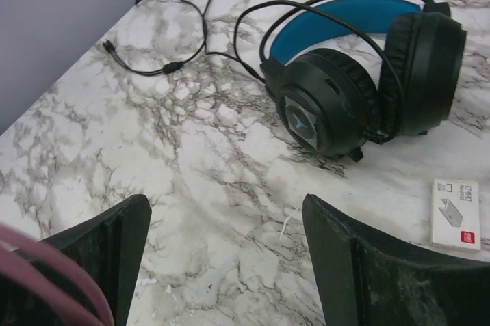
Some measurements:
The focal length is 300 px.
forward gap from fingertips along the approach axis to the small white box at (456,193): 5 cm
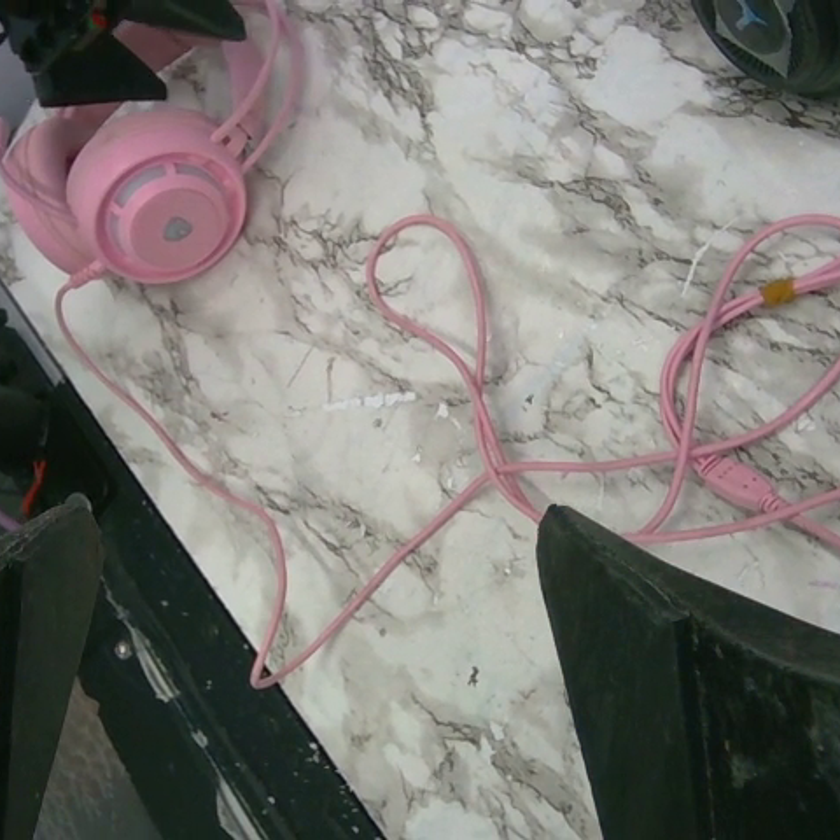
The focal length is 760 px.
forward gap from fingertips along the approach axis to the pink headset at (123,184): 29 cm
